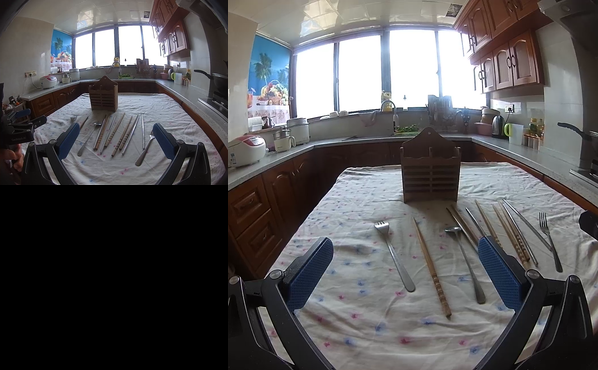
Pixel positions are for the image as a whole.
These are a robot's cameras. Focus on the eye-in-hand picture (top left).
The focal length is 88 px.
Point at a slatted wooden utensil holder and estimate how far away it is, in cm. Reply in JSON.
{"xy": [104, 96], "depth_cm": 45.1}
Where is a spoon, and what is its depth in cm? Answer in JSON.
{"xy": [83, 148], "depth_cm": 21.9}
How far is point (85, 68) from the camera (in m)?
2.309
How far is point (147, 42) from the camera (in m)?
1.797
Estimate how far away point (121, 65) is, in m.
2.025
